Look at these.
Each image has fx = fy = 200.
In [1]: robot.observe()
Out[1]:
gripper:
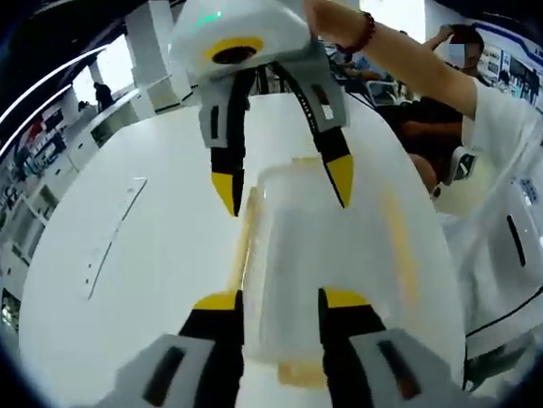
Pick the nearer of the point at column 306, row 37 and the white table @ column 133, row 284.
Comparing how far the point at column 306, row 37 and the white table @ column 133, row 284 are from the camera, the nearer is the point at column 306, row 37.
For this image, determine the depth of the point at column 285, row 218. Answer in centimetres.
The point at column 285, row 218 is at a depth of 25.4cm.
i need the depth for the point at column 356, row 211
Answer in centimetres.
The estimated depth of the point at column 356, row 211 from the camera is 24.4cm.
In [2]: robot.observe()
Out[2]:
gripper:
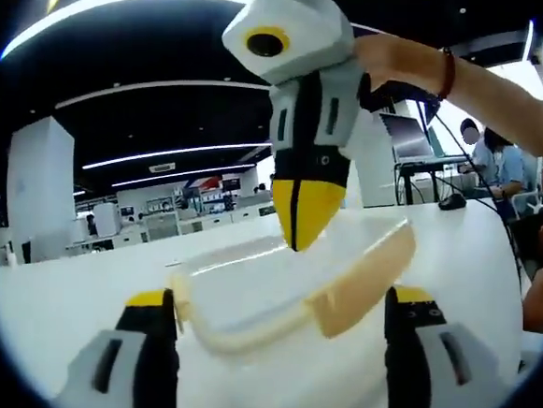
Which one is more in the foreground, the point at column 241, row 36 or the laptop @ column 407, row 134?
Between the point at column 241, row 36 and the laptop @ column 407, row 134, the one closer to the camera is the point at column 241, row 36.
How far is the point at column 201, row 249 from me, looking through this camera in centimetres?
The z-distance from the camera to the point at column 201, row 249 is 54.4cm.
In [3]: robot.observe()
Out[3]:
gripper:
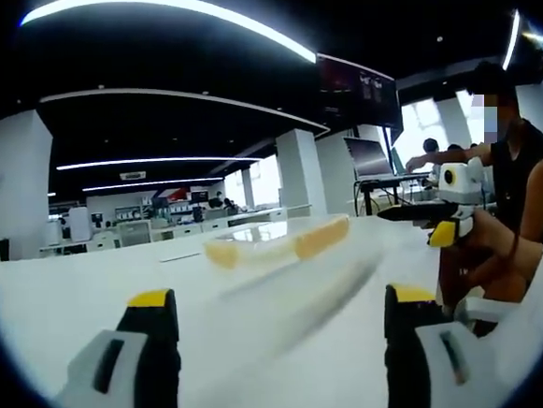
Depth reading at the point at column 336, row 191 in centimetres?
The range from the camera to the point at column 336, row 191 is 471.0cm.
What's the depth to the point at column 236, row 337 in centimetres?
By my estimate, the point at column 236, row 337 is 13.8cm from the camera.
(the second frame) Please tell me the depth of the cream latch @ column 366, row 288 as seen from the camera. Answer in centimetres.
The cream latch @ column 366, row 288 sits 8.8cm from the camera.
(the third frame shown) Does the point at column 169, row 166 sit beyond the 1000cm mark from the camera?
no
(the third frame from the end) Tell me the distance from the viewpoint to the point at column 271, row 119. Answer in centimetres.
The point at column 271, row 119 is at a depth of 45.1cm.
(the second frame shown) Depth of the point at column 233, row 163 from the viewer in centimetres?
By my estimate, the point at column 233, row 163 is 541.5cm from the camera.
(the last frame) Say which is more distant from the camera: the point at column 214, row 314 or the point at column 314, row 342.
Ranking the point at column 214, row 314 and the point at column 314, row 342 by depth, the farther comes out as the point at column 214, row 314.
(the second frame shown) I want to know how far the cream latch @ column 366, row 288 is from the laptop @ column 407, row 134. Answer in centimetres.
Straight-line distance, the cream latch @ column 366, row 288 to the laptop @ column 407, row 134: 88.2cm.
